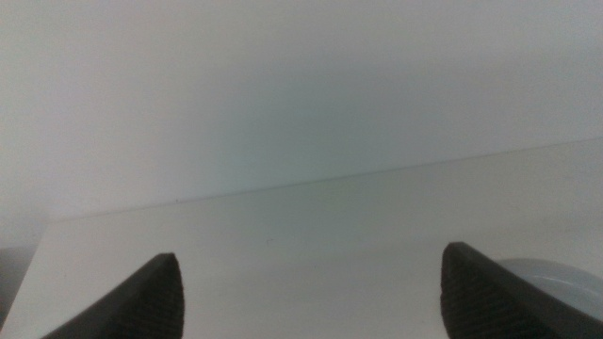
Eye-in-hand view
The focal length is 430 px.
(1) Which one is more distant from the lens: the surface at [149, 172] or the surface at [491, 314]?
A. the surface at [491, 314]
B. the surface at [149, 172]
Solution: B
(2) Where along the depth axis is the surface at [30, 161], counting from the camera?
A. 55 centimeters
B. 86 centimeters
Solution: A
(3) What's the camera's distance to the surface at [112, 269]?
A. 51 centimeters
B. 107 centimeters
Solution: A
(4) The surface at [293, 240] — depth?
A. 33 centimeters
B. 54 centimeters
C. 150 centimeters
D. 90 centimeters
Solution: B
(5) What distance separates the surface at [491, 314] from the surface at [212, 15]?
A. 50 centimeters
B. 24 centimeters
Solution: A
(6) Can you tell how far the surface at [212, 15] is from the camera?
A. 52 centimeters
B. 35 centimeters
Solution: A
